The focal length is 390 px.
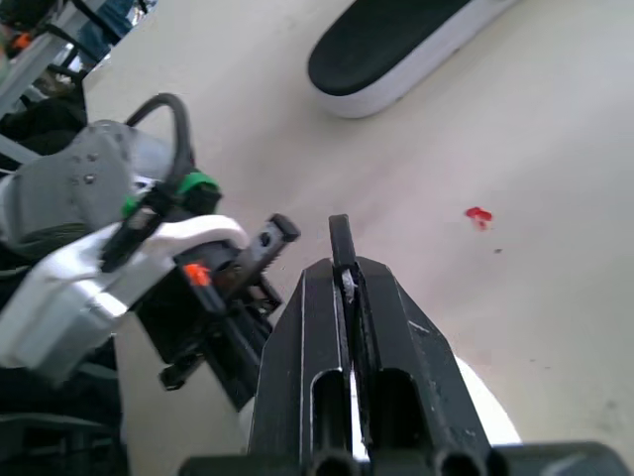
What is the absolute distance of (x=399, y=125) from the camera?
236 millimetres

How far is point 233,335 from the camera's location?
0.162 metres

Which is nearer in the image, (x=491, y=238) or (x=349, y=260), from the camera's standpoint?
(x=349, y=260)

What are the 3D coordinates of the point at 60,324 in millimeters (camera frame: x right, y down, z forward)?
(-82, 27, 122)

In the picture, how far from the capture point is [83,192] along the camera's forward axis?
185mm

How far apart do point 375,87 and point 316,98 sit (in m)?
0.061

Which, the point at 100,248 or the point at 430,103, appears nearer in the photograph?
the point at 100,248

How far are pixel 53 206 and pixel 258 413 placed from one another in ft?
0.616

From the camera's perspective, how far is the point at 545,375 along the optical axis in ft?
0.480

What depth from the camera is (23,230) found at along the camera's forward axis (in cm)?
20.1

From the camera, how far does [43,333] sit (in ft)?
0.401

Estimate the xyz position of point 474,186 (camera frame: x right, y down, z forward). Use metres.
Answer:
(0.078, -0.026, 0.194)

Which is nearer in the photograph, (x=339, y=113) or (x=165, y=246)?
(x=165, y=246)

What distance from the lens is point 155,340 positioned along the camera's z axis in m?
0.166

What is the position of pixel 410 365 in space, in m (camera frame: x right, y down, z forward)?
(0.015, 0.020, 0.062)

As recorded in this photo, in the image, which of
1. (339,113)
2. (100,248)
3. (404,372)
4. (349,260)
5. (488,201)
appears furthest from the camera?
(339,113)

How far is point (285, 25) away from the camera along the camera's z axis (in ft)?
1.143

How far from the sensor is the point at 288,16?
352 mm

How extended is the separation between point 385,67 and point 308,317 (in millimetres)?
206

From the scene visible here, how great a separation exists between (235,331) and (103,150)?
0.365 ft

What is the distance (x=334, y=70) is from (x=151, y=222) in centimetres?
17.6

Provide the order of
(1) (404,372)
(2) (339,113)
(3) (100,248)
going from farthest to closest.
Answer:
(2) (339,113), (3) (100,248), (1) (404,372)
